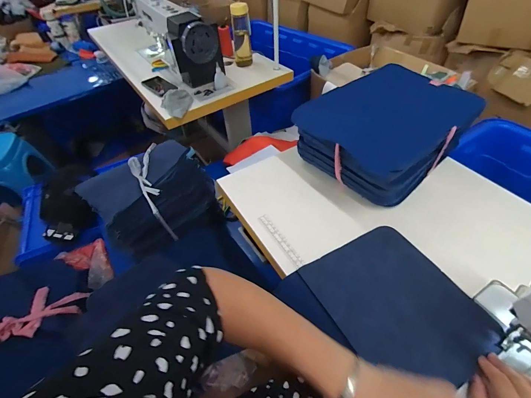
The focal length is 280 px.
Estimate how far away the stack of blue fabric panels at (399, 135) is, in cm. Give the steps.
Endpoints: (304, 103), (425, 177)
True span ≈ 33.5 cm
Span in pixels = √((425 - 304)² + (177 - 103)²) = 142 px
Depth = focal length × true span / span in pixels = 280 × 33.5 / 142 = 66.1 cm
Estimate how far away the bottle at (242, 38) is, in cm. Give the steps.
Endpoints: (238, 1), (244, 66)
True span ≈ 25.6 cm
Span in pixels = √((244 - 238)² + (66 - 1)²) = 65 px
Depth = focal length × true span / span in pixels = 280 × 25.6 / 65 = 110.3 cm
